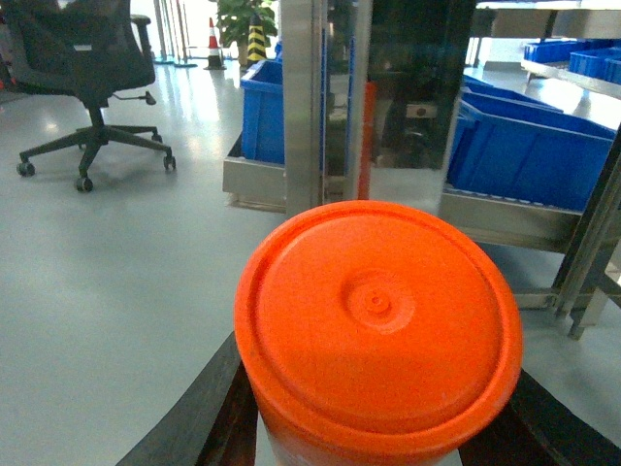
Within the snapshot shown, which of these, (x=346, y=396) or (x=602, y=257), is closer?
(x=346, y=396)

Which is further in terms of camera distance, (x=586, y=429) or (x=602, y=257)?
(x=602, y=257)

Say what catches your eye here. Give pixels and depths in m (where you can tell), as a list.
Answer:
- orange-capped cylinder (378, 325): 0.065 m
- traffic cone (214, 44)
- black office chair (82, 68): 1.410 m

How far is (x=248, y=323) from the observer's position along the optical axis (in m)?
0.065

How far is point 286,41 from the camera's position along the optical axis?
23.96 inches

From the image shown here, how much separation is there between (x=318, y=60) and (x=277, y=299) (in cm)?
64.2

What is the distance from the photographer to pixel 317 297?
6.6cm

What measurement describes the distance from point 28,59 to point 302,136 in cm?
131.4

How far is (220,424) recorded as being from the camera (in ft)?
0.209

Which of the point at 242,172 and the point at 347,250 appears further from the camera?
the point at 242,172

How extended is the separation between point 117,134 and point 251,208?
1.237 m

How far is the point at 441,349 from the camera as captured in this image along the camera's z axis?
6.3 centimetres

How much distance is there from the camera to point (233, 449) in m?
0.069

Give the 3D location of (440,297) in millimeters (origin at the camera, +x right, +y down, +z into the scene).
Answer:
(21, 10, 66)

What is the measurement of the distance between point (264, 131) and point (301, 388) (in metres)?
0.790

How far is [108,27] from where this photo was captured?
1.452 m

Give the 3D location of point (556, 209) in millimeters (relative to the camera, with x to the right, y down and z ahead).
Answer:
(538, -73, 873)

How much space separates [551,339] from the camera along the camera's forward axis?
2.988 feet
